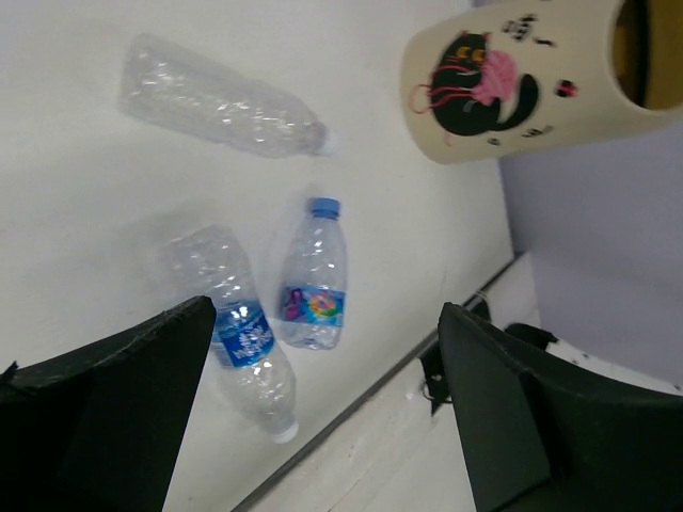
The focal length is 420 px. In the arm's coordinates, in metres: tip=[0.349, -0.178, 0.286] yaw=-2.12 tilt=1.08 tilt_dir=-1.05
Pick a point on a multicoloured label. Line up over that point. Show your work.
Multicoloured label: pixel (306, 304)
Where the gripper would land: (120, 278)
Offset right in the image: about 0.160 m
Offset up in the image: about -0.028 m
Image right, in the arm's axes = (cos(yaw), sin(yaw)) = (cos(-2.12), sin(-2.12)) = (-0.522, -0.853)
Image up, in the arm's axes = (-sin(yaw), cos(yaw)) = (0.853, -0.522)
Move = offset right * image right + offset up * image up = 0.160 * (-0.522, -0.853) + (-0.028) * (0.853, -0.522) = (-0.107, -0.122) m
Target = tip + move = (0.349, -0.178) + (-0.107, -0.122) = (0.242, -0.300) m
Length of the move = sqrt((-0.107)^2 + (-0.122)^2) = 0.162 m
Lined up already (within 0.02 m)? 0.162 >= 0.02, so no
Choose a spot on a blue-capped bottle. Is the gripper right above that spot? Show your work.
Blue-capped bottle: pixel (314, 280)
Where the gripper would land: (120, 278)
Offset right in the image: about 0.170 m
Offset up in the image: about -0.004 m
Image right, in the arm's axes = (cos(yaw), sin(yaw)) = (cos(-2.12), sin(-2.12)) = (-0.522, -0.853)
Image up, in the arm's axes = (-sin(yaw), cos(yaw)) = (0.853, -0.522)
Move = offset right * image right + offset up * image up = 0.170 * (-0.522, -0.853) + (-0.004) * (0.853, -0.522) = (-0.092, -0.143) m
Target = tip + move = (0.349, -0.178) + (-0.092, -0.143) = (0.257, -0.321) m
Length of the move = sqrt((-0.092)^2 + (-0.143)^2) = 0.170 m
Lined up (within 0.02 m)? 0.170 >= 0.02, so no
